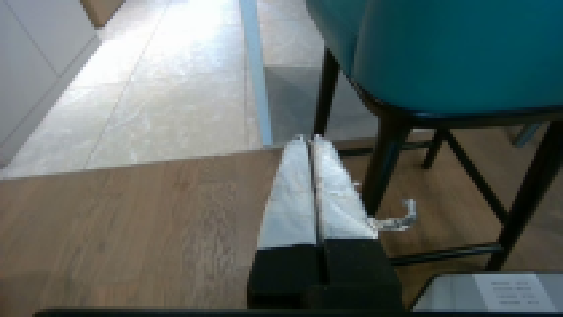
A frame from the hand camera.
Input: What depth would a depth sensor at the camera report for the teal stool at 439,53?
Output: 0.253 m
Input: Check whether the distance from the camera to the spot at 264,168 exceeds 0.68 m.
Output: yes
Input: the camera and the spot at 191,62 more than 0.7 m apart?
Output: yes
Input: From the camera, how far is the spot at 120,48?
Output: 1.749 m
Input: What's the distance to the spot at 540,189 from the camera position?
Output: 0.507 m
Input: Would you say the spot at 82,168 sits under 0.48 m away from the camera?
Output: no
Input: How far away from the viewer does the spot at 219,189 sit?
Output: 0.963 m
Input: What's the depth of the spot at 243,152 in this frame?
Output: 1.073 m
